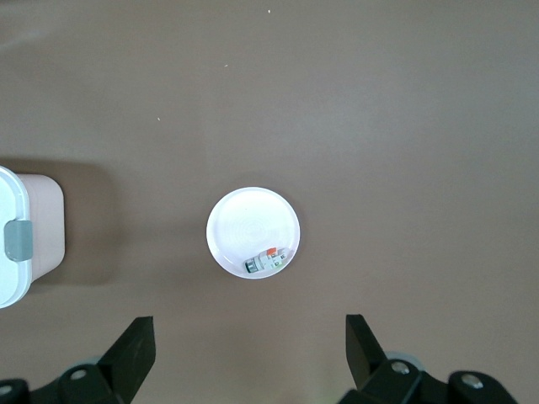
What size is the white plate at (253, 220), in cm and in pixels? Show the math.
True size ≈ 18.4 cm
Edge pixels: (206, 233), (299, 233)
Size in the image = 299 − 206 = 93 px
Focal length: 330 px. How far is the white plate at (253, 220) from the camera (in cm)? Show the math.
Distance = focal length × true size ÷ size in the image = 330 × 18.4 ÷ 93 = 65.3 cm
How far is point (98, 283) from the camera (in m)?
0.680
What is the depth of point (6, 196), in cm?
50.4
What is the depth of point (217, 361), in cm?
69.6
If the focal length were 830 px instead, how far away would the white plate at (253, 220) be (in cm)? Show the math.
Distance = focal length × true size ÷ size in the image = 830 × 18.4 ÷ 93 = 164.2 cm
